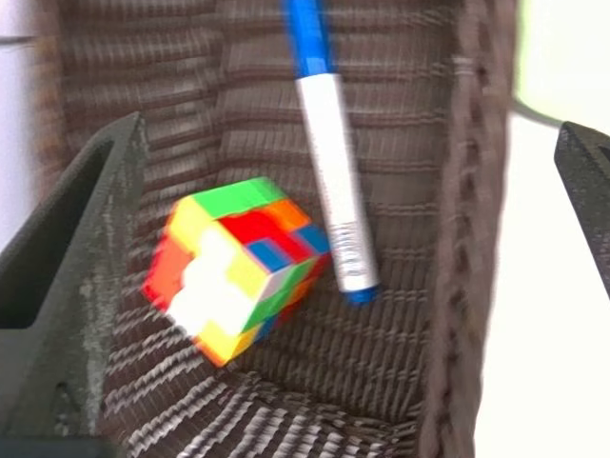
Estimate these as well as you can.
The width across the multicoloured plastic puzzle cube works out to 3.2 inches.
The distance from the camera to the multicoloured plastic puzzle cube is 10.4 inches.
